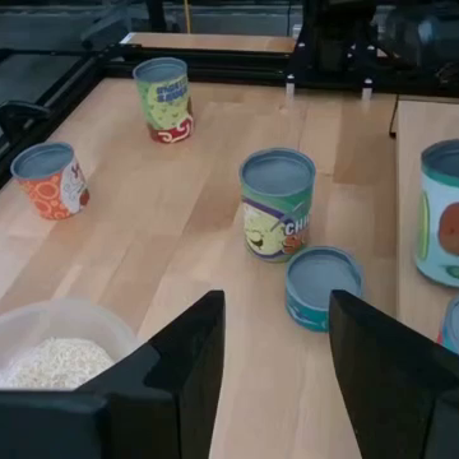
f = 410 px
In photo terms, if a rope tied to the orange can at <47, 172> is pulled leftwards, does the orange can at <47, 172> move away from the centre or toward the centre?
=> away from the centre
Turn this picture upside down. Is the orange can at <47, 172> then on the left or right of the small teal can at <325, 272>?
=> right
